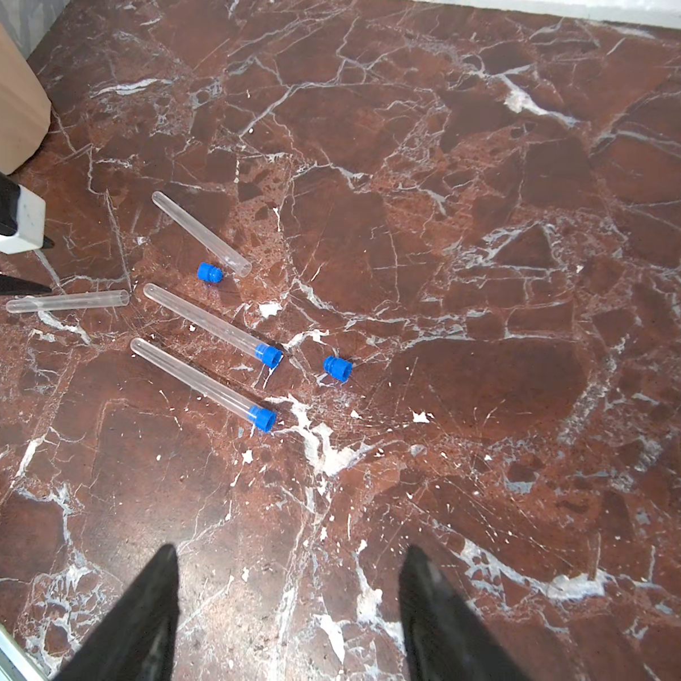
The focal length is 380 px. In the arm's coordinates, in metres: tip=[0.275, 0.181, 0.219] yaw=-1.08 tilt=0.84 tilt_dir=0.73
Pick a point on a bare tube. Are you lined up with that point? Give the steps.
Bare tube: at (107, 299)
Spot straight below the gripper: (358, 517)
Offset right in the picture ≈ -0.246 m
Offset up in the picture ≈ 0.189 m
Picture right, in the arm's axes = (cos(yaw), sin(yaw)) = (cos(-1.08), sin(-1.08)) = (0.471, -0.882)
Picture up, in the arm's axes = (-sin(yaw), cos(yaw)) = (0.882, 0.471)
Move = offset right * picture right + offset up * picture up = -0.246 * (0.471, -0.882) + 0.189 * (0.882, 0.471) = (0.051, 0.306) m
Goal = tip + move = (0.275, 0.181) + (0.051, 0.306) = (0.326, 0.487) m
Distance to move = sqrt(0.051^2 + 0.306^2) = 0.310 m
Lined up (within 0.02 m)? 0.310 >= 0.02, so no
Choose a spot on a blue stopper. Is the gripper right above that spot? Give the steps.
Blue stopper: at (338, 367)
Spot straight below the gripper: (358, 517)
Offset right in the picture ≈ -0.010 m
Offset up in the picture ≈ 0.105 m
Picture right, in the arm's axes = (cos(yaw), sin(yaw)) = (cos(-1.08), sin(-1.08)) = (0.471, -0.882)
Picture up, in the arm's axes = (-sin(yaw), cos(yaw)) = (0.882, 0.471)
Move = offset right * picture right + offset up * picture up = -0.010 * (0.471, -0.882) + 0.105 * (0.882, 0.471) = (0.088, 0.058) m
Goal = tip + move = (0.275, 0.181) + (0.088, 0.058) = (0.363, 0.239) m
Distance to move = sqrt(0.088^2 + 0.058^2) = 0.105 m
Lined up (within 0.02 m)? 0.105 >= 0.02, so no
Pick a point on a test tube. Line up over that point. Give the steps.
Test tube: at (232, 259)
Spot straight below the gripper: (358, 517)
Offset right in the picture ≈ -0.111 m
Offset up in the picture ≈ 0.218 m
Picture right, in the arm's axes = (cos(yaw), sin(yaw)) = (cos(-1.08), sin(-1.08)) = (0.471, -0.882)
Picture up, in the arm's axes = (-sin(yaw), cos(yaw)) = (0.882, 0.471)
Move = offset right * picture right + offset up * picture up = -0.111 * (0.471, -0.882) + 0.218 * (0.882, 0.471) = (0.140, 0.201) m
Goal = tip + move = (0.275, 0.181) + (0.140, 0.201) = (0.415, 0.382) m
Distance to move = sqrt(0.140^2 + 0.201^2) = 0.245 m
Lined up before moving (within 0.02 m)? 0.245 >= 0.02, so no
